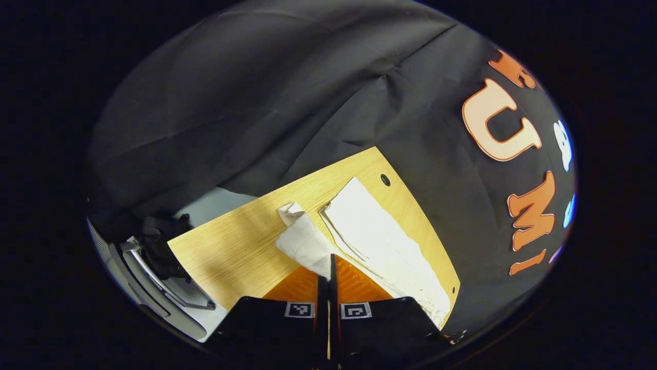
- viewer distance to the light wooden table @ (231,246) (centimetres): 21
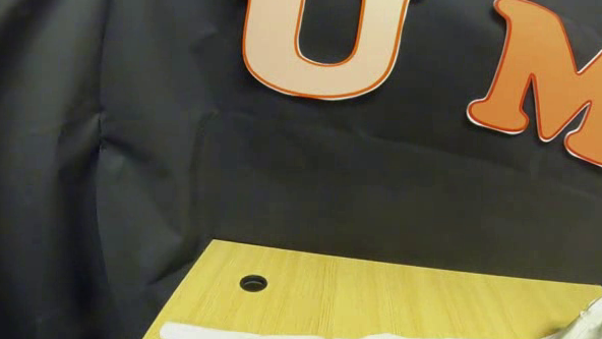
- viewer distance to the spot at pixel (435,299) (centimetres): 59
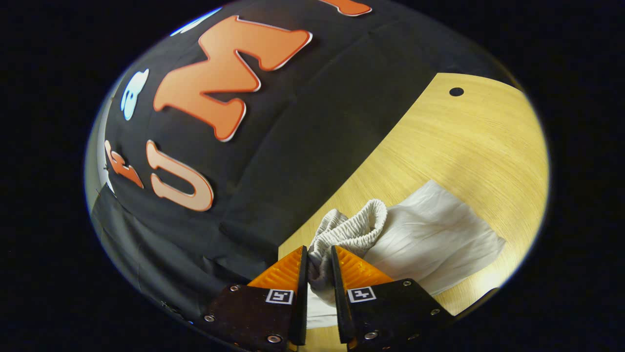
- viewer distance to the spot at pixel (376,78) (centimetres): 29
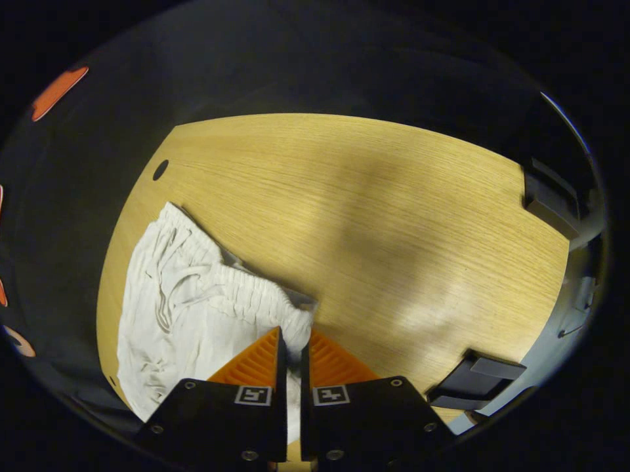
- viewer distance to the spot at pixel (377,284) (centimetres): 14
